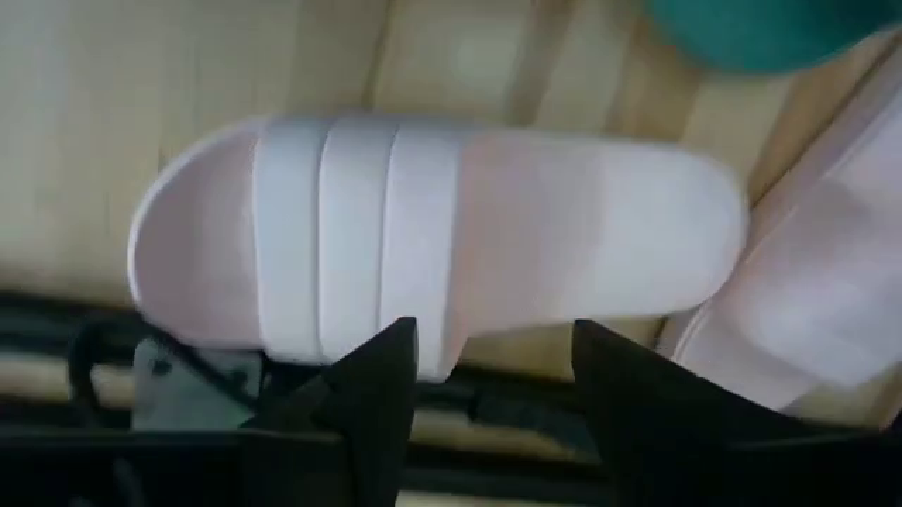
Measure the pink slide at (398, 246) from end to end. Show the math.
Actual span ≈ 24.0 cm
Endpoints: (136, 218), (722, 282)
Span in pixels = √((722 - 136)² + (282 - 218)²) = 589 px
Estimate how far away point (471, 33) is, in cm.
18.0
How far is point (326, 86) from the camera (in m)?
0.180
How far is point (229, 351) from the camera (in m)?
0.192
